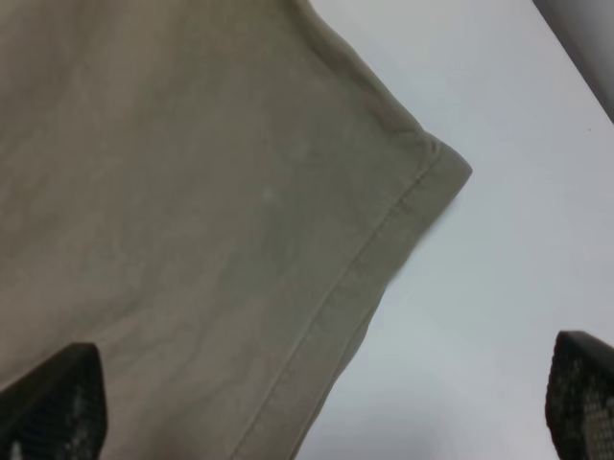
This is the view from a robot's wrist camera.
What distance is there between pixel (292,189) and pixel (182,371), in inches? Just the number.
3.5

Report the point-to-point distance between pixel (131,102) and pixel (58,156). In inches, please. Just the number.
1.3

How far apart are pixel (425,78) and pixel (197,205) in real space, point to point, in inches? Just the number.
5.0

Say the depth of pixel (197,205). In inches, please. Just the number.
9.4

Which has the larger depth value, pixel (59,64) or pixel (425,78)?
pixel (425,78)

More than 20 inches between the camera and pixel (58,156)? Reply YES or NO.
NO.

